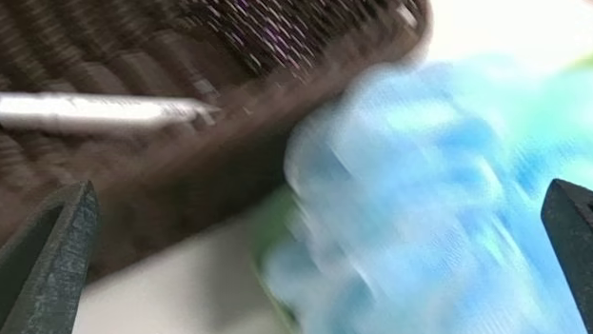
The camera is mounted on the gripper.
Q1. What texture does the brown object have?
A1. Woven, with ridges

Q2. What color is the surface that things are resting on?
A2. Off-white

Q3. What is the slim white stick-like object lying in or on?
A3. A brown basket or tray

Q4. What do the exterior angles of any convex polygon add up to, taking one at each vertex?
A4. They always add up to 360 degrees.

Q5. Is it more than 50 centimetres from the camera to the white pen seen at (89,109)? Answer yes or no.
A5. no

Q6. Check which of the spot at (0,162) and the point seen at (470,257) is farther from the camera.
A6. the spot at (0,162)

